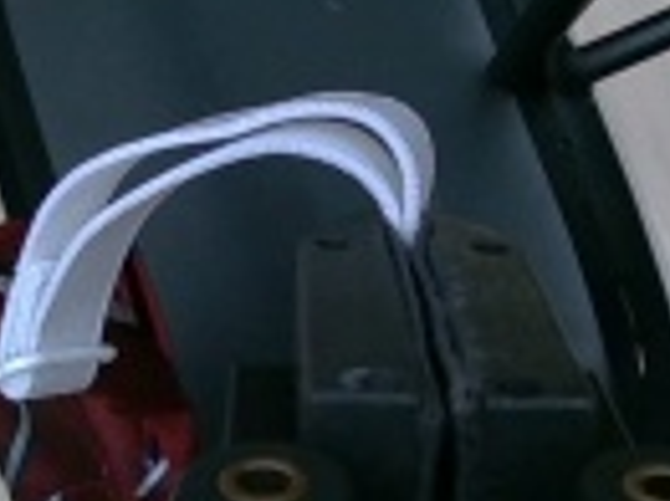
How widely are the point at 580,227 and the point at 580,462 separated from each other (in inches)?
9.74

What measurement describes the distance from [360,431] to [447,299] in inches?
0.71

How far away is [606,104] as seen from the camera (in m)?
0.329

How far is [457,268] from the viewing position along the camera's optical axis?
9.6cm

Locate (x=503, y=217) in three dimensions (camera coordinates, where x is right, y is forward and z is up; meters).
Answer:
(0.048, 0.319, 0.010)

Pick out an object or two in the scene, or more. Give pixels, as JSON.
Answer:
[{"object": "bow", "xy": [38, 380]}]

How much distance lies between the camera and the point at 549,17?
269 millimetres

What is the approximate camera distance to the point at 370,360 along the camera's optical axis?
8.1 centimetres

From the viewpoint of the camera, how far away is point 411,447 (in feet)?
0.253

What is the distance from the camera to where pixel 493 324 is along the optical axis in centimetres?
8.5

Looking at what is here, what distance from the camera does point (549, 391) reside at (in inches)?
3.00

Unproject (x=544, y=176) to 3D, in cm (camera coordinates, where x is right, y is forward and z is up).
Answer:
(6.0, 32.0, 2.1)

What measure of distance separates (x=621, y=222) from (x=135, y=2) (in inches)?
5.94

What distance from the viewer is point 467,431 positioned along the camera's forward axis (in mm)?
76

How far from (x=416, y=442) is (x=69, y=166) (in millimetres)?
251
